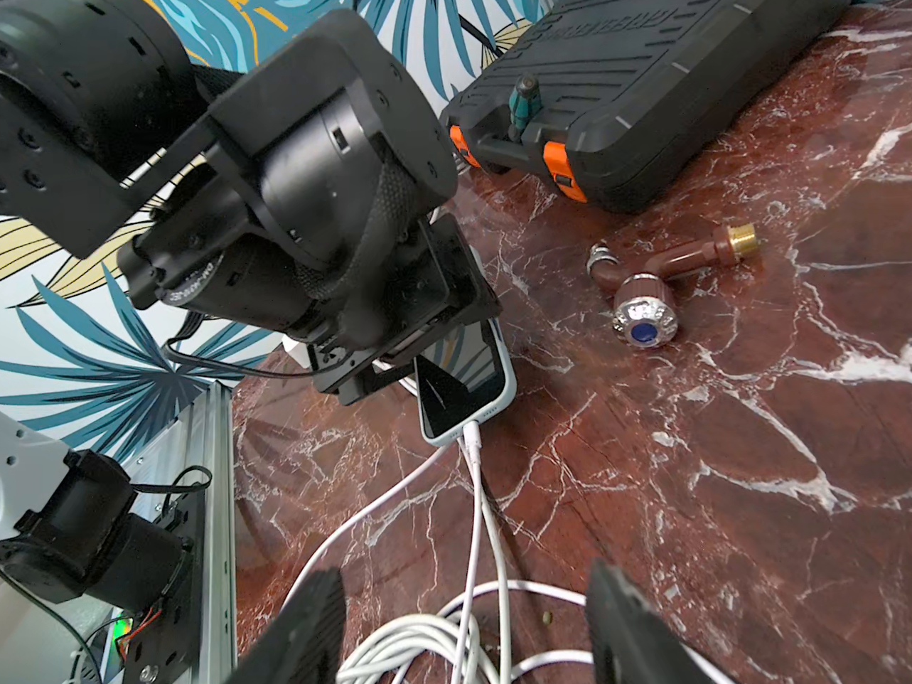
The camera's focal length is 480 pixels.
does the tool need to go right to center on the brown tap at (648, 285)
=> yes
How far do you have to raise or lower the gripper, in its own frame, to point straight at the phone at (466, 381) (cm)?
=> 7.5cm down
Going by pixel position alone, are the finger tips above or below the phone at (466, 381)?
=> below
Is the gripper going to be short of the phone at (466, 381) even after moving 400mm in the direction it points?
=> no
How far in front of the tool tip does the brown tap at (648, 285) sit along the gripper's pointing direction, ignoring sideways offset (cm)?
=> roughly 21.5cm
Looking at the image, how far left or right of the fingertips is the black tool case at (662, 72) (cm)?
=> 15.2cm right
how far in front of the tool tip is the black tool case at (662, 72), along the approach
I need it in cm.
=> roughly 35.2cm
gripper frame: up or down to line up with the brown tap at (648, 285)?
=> down
